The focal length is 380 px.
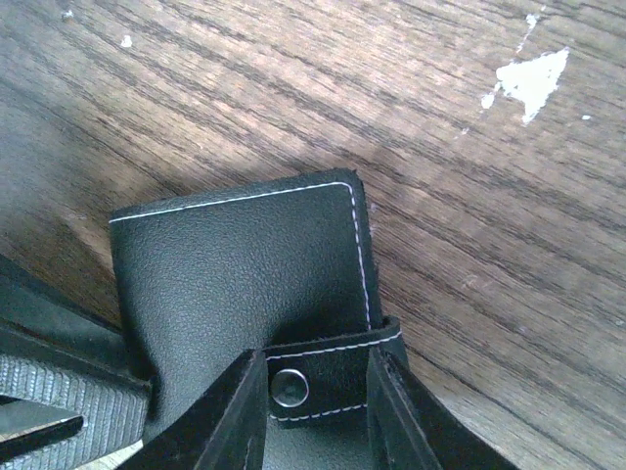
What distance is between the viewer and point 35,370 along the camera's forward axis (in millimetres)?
88

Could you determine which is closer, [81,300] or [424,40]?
[424,40]

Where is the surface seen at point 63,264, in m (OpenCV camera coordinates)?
(-0.089, 0.011, 0.136)

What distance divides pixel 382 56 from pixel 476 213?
5.1 centimetres

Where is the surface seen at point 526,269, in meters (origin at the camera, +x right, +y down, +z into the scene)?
(0.057, 0.009, 0.101)

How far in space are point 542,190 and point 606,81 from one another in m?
0.030

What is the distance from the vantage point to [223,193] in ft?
0.328

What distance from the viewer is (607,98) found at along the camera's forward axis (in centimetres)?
9.4

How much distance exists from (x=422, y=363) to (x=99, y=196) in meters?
0.118

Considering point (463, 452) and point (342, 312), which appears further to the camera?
point (342, 312)

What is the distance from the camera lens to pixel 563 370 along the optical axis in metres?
0.100

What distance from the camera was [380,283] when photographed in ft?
0.362

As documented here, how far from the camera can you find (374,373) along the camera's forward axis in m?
0.087

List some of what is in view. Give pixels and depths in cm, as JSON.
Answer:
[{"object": "white scuff", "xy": [533, 77], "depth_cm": 9.7}]

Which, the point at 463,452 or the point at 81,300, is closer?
the point at 463,452

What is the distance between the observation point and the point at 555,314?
0.328 feet

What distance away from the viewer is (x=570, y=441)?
10.1cm

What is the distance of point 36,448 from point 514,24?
0.159m
